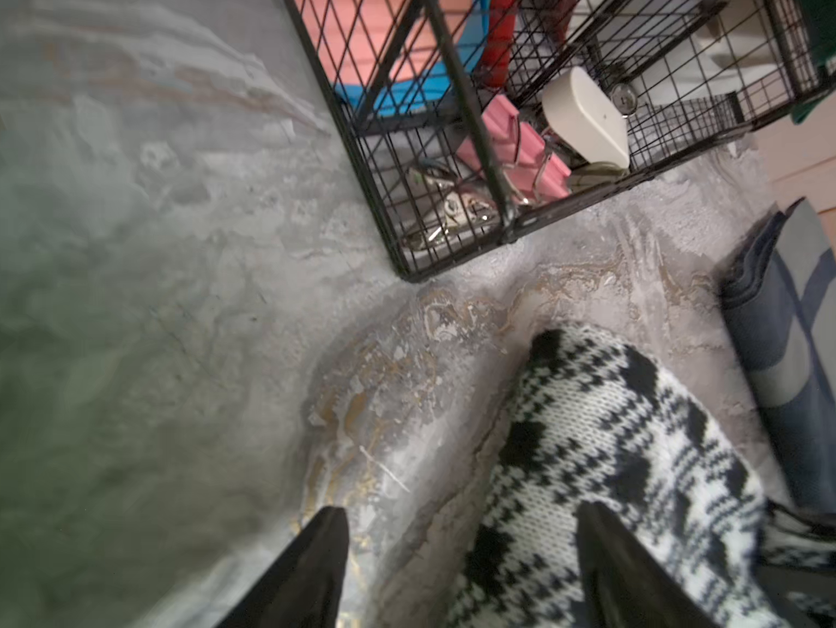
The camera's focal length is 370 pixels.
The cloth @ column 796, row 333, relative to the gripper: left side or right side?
For the cloth @ column 796, row 333, it's right.

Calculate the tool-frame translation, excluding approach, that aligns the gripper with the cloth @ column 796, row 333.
It's 10.8 in right and 2.6 in down.

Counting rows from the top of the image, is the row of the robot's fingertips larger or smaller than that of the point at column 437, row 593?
The row number is smaller for the robot's fingertips.

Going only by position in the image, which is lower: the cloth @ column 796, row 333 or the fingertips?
In the image, the fingertips appear lower than the cloth @ column 796, row 333.

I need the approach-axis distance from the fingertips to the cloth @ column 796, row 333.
Roughly 7.7 in ahead of the tips.

